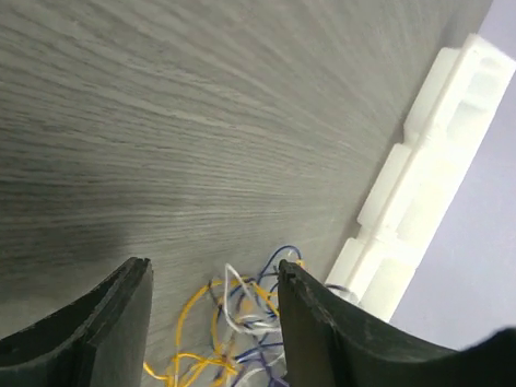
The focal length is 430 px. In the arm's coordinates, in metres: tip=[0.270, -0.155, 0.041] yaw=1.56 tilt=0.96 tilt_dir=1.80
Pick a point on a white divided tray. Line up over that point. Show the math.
White divided tray: at (468, 79)
Spot straight below the gripper: (153, 236)
Error right in the image ≈ 0.435 m
Error up in the image ≈ -0.064 m (measured parallel to the ground, though from here the point appears above the landing spot)
Image right, in the arm's axes = (cos(yaw), sin(yaw)) = (cos(1.56), sin(1.56)) = (0.011, 1.000)
Image up, in the arm's axes = (-sin(yaw), cos(yaw)) = (-1.000, 0.011)
Move = error right × image right + error up × image up = 0.435 × (0.011, 1.000) + (-0.064) × (-1.000, 0.011) = (0.069, 0.434) m
Goal = tip + move = (0.270, -0.155) + (0.069, 0.434) = (0.339, 0.279) m
Length of the move = √(0.069² + 0.434²) = 0.439 m
Lined up to begin with (within 0.02 m)? 0.439 ≥ 0.02, so no
